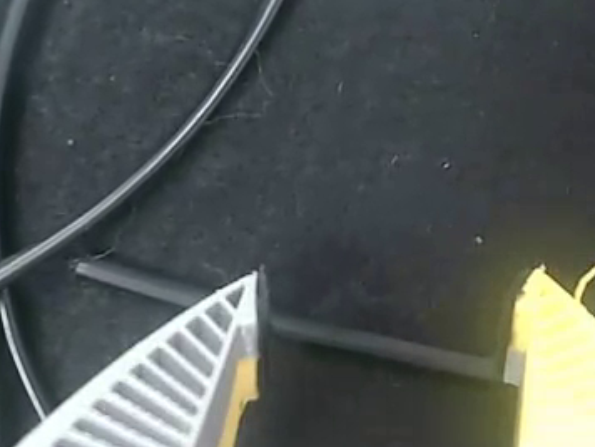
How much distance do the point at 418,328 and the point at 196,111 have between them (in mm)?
62

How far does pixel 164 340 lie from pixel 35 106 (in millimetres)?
59

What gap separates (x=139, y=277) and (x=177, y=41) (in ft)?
0.152

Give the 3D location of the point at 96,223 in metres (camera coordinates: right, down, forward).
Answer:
(-0.038, 0.000, 0.145)

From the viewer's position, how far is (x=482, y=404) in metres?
0.156

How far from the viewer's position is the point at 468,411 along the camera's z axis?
15.6 cm

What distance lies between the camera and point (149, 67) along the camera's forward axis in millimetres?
149

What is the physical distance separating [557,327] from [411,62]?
66 mm

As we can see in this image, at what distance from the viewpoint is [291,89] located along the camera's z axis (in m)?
0.153

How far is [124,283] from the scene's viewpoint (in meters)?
0.146

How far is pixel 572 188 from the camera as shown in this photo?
6.31 inches

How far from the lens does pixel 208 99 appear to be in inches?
5.82

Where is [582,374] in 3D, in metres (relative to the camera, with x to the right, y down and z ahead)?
(0.040, 0.021, 0.106)

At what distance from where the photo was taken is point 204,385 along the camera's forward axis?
0.107 m

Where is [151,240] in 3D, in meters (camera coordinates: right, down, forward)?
(-0.028, 0.003, 0.148)

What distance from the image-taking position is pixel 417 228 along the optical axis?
0.155 meters

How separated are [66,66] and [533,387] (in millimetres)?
102

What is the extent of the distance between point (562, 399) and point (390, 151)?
0.068 metres
